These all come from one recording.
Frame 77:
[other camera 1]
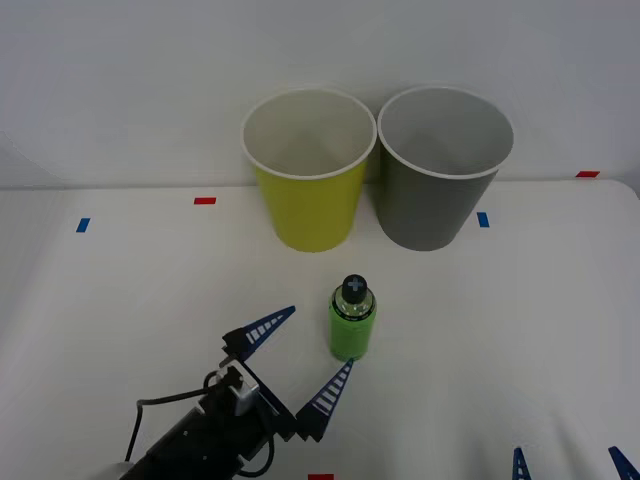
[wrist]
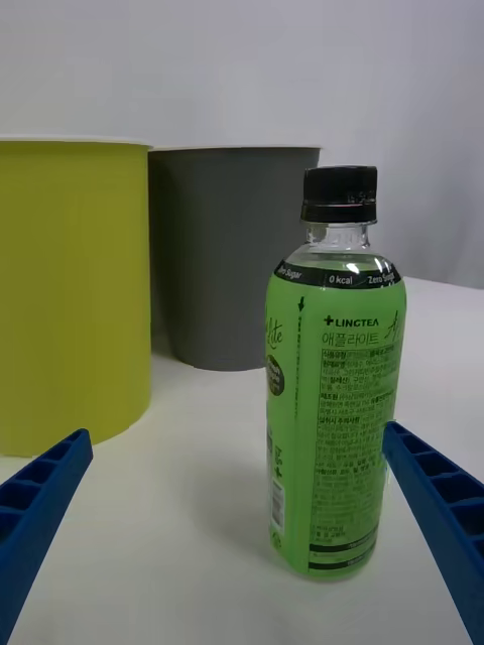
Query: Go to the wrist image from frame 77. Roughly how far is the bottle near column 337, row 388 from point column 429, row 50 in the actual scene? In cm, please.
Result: It's about 91.2 centimeters.
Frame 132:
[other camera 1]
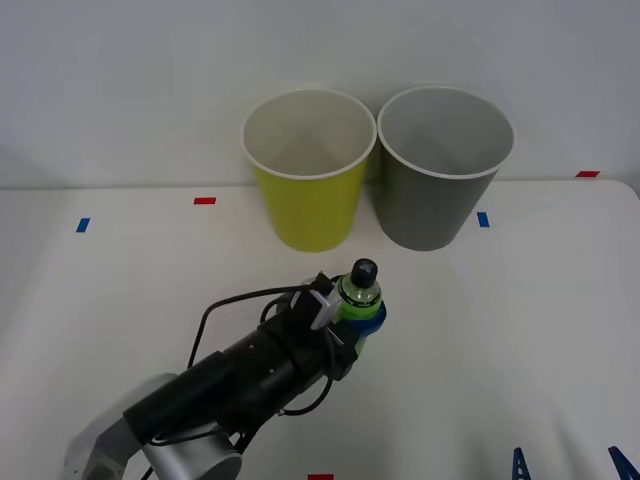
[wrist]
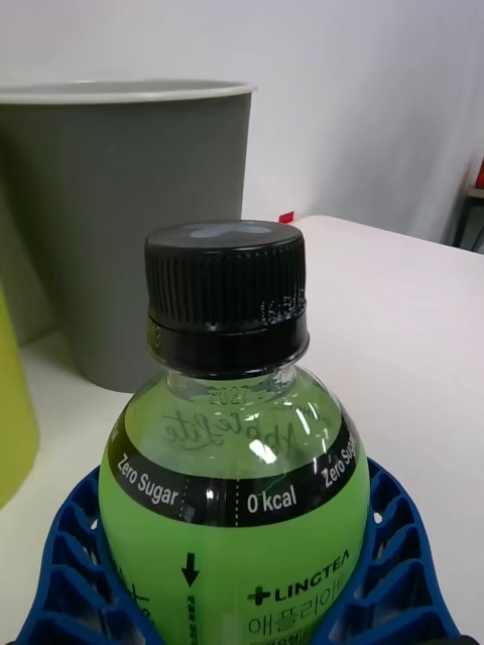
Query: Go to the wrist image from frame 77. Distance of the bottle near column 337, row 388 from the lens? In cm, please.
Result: Close to 16.7 centimeters.
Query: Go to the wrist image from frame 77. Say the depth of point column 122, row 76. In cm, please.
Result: Looks like 43.1 centimeters.
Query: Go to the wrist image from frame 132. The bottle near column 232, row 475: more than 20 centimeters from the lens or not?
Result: No
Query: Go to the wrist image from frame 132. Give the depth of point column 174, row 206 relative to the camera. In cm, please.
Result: Close to 25.1 centimeters.
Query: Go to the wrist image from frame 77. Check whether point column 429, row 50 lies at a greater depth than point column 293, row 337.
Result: Yes
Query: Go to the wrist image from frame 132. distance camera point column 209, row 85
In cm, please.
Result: I'd estimate 34.7 centimeters.
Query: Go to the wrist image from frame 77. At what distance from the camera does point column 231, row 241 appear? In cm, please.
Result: The camera is 37.6 centimeters from point column 231, row 241.
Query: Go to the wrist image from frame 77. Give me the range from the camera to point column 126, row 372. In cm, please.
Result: Estimated at 32.4 centimeters.
